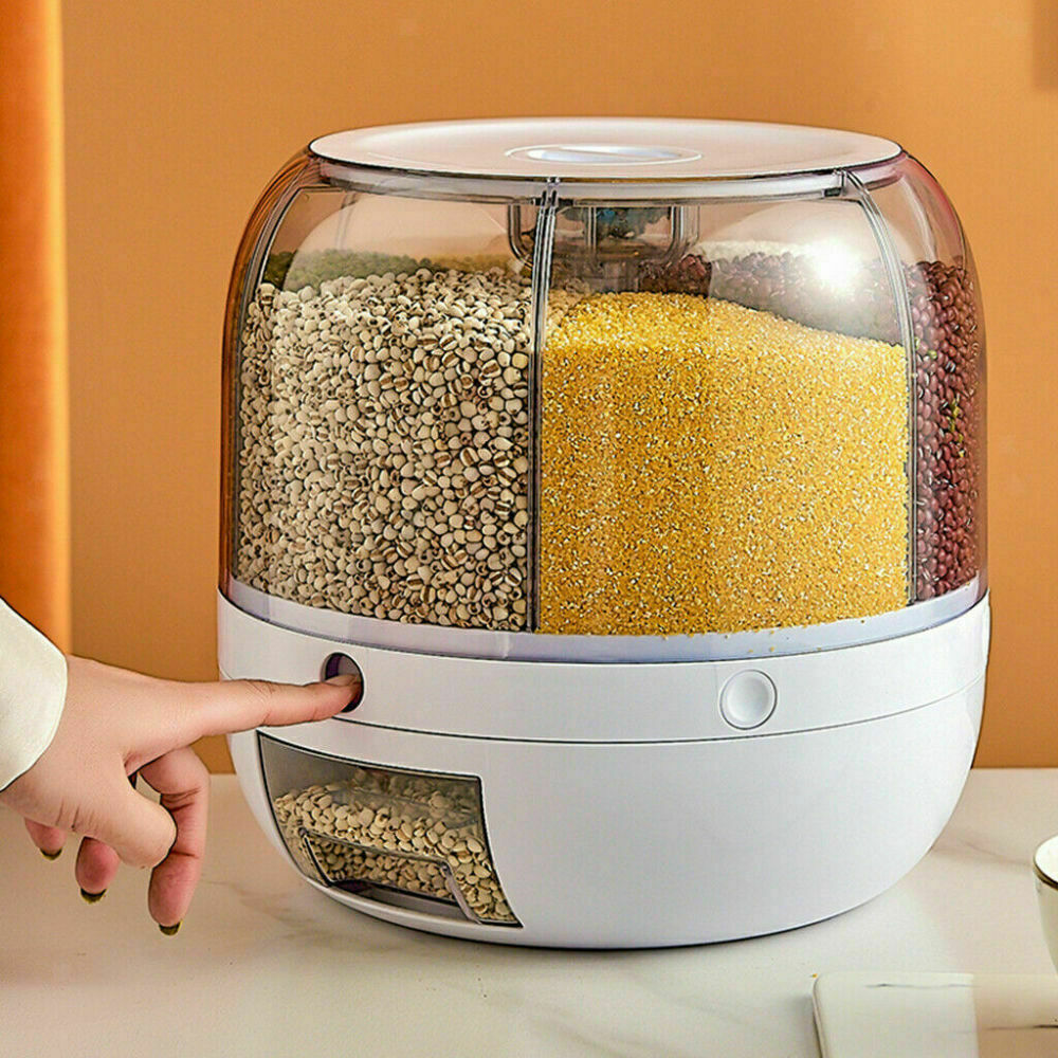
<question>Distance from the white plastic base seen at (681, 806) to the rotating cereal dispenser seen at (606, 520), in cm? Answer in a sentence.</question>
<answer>Measured in 3D, the distance from the rotating cereal dispenser seen at (606, 520) to the white plastic base seen at (681, 806) is 11.0 centimeters.</answer>
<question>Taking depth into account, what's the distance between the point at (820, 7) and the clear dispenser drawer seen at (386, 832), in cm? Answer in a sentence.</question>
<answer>From the point at (820, 7) to the clear dispenser drawer seen at (386, 832) it is 45.5 centimeters.</answer>
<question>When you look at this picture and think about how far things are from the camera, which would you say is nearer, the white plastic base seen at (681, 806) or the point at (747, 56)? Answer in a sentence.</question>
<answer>Of the point at (747, 56) and the white plastic base seen at (681, 806), the one nearer the lens is the white plastic base seen at (681, 806).</answer>
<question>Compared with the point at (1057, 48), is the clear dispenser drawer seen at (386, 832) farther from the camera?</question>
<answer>no</answer>
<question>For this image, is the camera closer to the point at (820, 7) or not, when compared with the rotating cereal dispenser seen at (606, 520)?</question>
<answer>no</answer>
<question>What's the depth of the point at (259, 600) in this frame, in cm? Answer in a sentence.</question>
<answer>The camera depth at the point at (259, 600) is 100.7 centimeters.</answer>
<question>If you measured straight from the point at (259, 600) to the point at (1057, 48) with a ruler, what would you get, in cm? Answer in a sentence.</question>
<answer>The distance of the point at (259, 600) from the point at (1057, 48) is about 47.1 centimeters.</answer>
